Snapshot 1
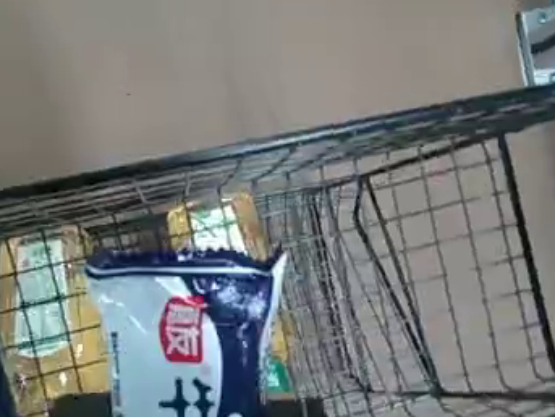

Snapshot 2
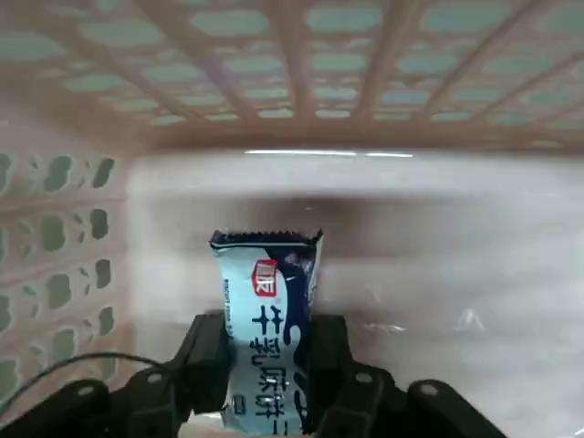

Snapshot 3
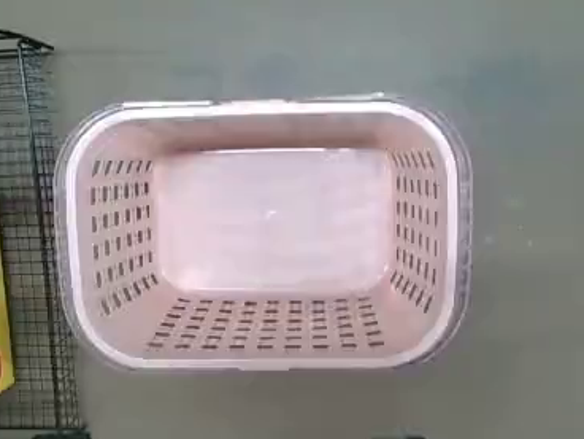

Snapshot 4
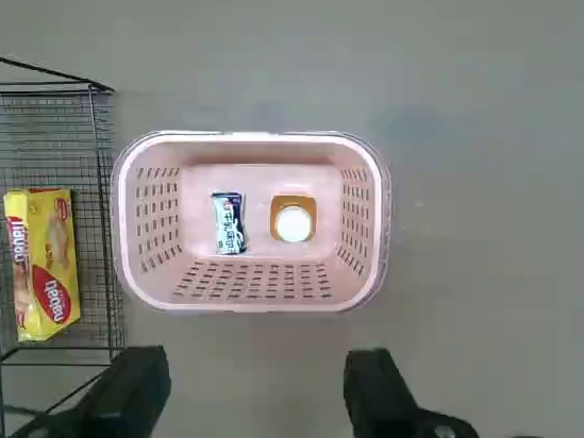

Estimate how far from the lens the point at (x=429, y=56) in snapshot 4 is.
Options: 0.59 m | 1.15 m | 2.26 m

0.59 m

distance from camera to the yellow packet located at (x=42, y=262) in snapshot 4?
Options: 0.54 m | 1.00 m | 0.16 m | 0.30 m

0.54 m

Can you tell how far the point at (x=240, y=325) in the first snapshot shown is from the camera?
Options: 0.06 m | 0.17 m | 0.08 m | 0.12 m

0.12 m

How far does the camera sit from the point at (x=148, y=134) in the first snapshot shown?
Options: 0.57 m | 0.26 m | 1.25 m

0.57 m

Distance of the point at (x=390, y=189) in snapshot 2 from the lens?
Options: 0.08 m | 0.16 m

0.16 m

